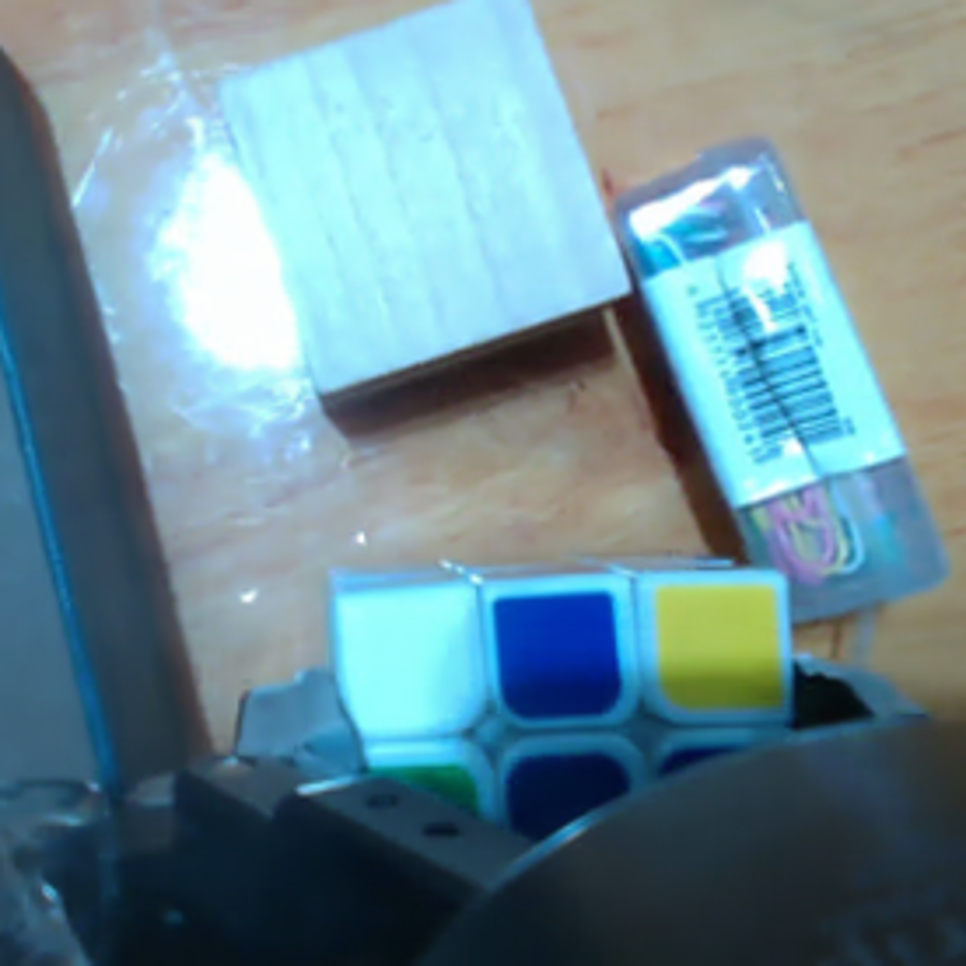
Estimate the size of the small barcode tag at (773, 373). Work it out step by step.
Real size ≈ 3.4 cm
Edge pixels: (725, 255), (817, 478)
Size in the image = sqrt((817 - 725)^2 + (478 - 255)^2) = 241 px
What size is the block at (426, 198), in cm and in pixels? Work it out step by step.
Real size ≈ 4.9 cm
Edge pixels: (370, 33), (477, 348)
Size in the image = sqrt((477 - 370)^2 + (348 - 33)^2) = 333 px
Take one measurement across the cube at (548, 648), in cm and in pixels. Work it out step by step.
Real size ≈ 1.6 cm
Edge pixels: (483, 651), (633, 645)
Size in the image = sqrt((633 - 483)^2 + (651 - 645)^2) = 150 px
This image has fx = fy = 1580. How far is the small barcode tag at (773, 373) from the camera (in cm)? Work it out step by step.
Distance from the camera = focal length * real size / size in the image = 1580 * 3.4 / 241 = 22.3 cm
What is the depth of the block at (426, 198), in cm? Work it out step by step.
Distance from the camera = focal length * real size / size in the image = 1580 * 4.9 / 333 = 23.2 cm
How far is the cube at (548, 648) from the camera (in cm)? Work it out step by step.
Distance from the camera = focal length * real size / size in the image = 1580 * 1.6 / 150 = 16.9 cm
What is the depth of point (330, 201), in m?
0.232
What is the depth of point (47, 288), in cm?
24.5
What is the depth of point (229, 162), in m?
0.283
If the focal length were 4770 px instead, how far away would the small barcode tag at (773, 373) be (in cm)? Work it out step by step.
Distance from the camera = focal length * real size / size in the image = 4770 * 3.4 / 241 = 67.3 cm
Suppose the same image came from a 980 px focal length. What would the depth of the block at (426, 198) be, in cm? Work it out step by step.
Distance from the camera = focal length * real size / size in the image = 980 * 4.9 / 333 = 14.4 cm
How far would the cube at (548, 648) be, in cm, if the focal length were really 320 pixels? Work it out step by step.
Distance from the camera = focal length * real size / size in the image = 320 * 1.6 / 150 = 3.4 cm
